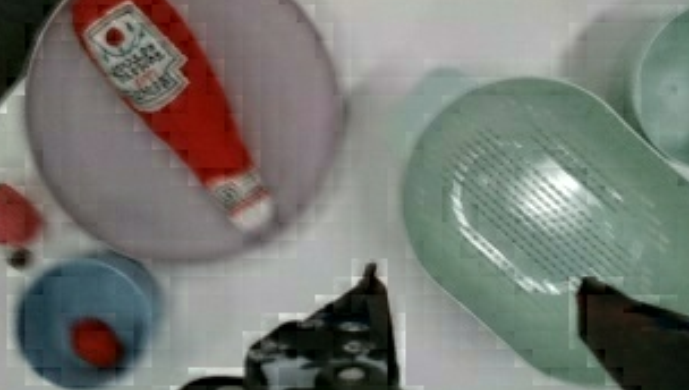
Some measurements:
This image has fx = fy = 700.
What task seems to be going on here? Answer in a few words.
Possibly moving or sorting tabletop items
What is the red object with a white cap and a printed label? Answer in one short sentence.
It looks like a ketchup bottle.
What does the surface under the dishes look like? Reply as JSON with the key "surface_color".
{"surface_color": "white"}
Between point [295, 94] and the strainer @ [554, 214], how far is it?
I'd say 23.3 cm.
